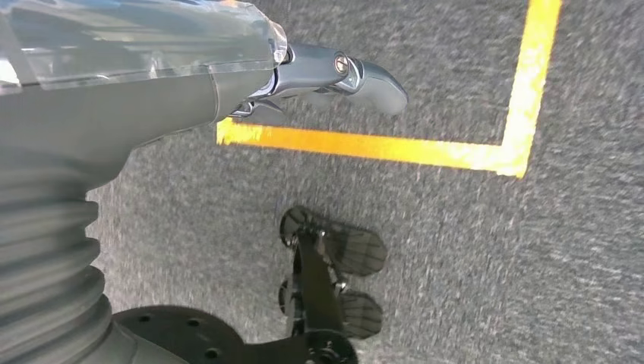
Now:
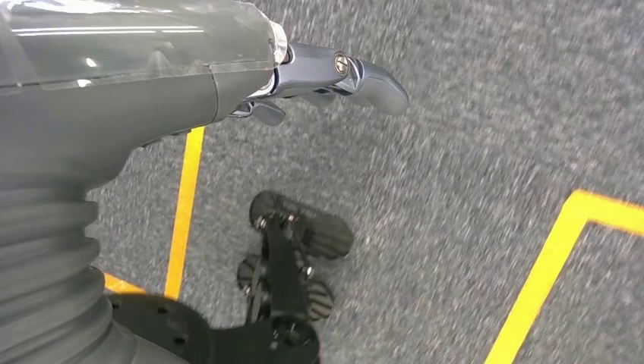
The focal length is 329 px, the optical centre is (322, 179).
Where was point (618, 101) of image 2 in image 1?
out of view
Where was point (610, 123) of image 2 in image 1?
out of view
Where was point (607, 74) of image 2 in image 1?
out of view
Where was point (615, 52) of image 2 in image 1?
out of view
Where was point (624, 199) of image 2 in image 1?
out of view
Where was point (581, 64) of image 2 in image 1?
out of view
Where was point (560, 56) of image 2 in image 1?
out of view
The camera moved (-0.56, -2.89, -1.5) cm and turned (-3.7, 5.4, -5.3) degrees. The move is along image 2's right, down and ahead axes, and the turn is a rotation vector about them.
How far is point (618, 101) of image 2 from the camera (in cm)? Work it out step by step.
Match in image 1: out of view, so can't triangulate
Depth ≈ 18.4 cm
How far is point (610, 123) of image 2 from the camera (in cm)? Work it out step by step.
Match in image 1: out of view, so can't triangulate
Depth ≈ 18.7 cm
